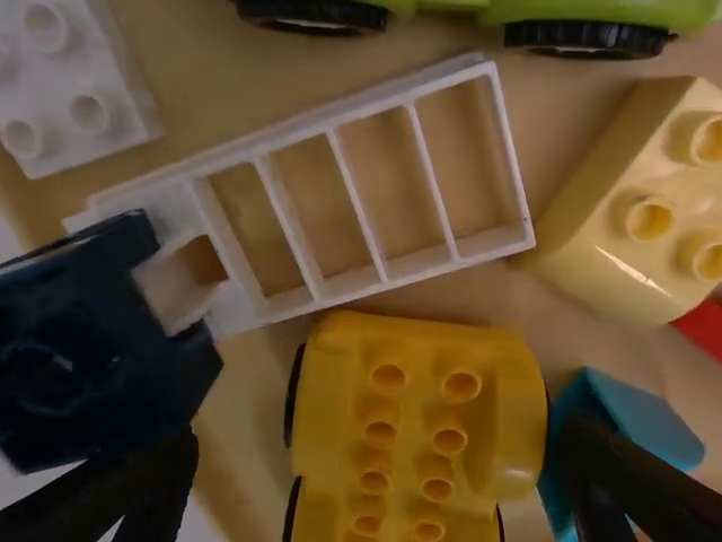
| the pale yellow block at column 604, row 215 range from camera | 8.5 centimetres |
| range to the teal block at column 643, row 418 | 11.0 centimetres |
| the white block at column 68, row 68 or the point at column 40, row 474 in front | The white block at column 68, row 68 |
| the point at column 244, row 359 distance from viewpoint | 12.7 centimetres |
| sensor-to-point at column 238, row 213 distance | 10.6 centimetres |
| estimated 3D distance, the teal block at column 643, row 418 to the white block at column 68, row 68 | 15.5 centimetres |
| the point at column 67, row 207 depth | 10.9 centimetres |
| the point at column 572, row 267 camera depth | 9.2 centimetres |
